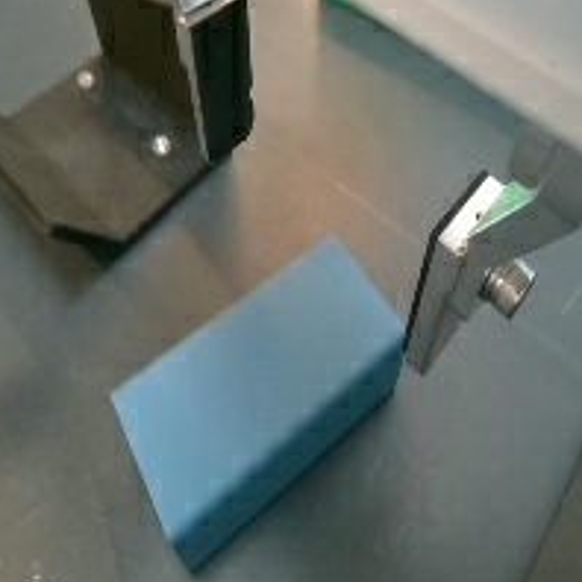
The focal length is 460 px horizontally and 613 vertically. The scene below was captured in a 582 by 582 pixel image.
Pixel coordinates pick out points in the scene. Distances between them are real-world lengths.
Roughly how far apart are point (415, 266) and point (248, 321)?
0.095 m

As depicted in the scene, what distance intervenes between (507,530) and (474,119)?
0.187 metres

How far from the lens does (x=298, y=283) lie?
184 millimetres

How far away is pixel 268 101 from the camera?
0.963 ft

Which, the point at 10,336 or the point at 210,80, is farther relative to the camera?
the point at 10,336

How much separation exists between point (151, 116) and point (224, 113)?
0.129m

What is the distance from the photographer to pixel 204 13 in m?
0.148

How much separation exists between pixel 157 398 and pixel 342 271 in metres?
0.080

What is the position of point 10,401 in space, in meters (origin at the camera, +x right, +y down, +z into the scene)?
(-0.123, 0.036, 0.198)

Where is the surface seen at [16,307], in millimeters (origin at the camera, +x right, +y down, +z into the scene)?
(-134, 6, 222)

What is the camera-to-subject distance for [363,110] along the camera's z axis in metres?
0.287

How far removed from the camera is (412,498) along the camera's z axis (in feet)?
0.568

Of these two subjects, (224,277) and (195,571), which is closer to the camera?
(195,571)

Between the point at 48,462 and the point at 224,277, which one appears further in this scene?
the point at 224,277

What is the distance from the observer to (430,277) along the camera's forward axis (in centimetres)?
11.5

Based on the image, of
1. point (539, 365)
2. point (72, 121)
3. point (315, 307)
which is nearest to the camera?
point (315, 307)

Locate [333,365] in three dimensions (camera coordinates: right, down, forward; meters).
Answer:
(0.015, 0.020, 0.166)

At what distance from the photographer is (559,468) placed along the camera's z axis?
0.581 ft

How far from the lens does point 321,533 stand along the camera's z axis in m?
0.168

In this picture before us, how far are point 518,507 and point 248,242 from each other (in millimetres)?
151

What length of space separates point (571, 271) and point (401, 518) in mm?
131

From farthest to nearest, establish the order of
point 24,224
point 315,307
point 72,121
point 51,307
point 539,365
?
point 72,121 > point 24,224 > point 51,307 > point 539,365 > point 315,307

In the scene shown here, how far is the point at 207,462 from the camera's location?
0.150 meters
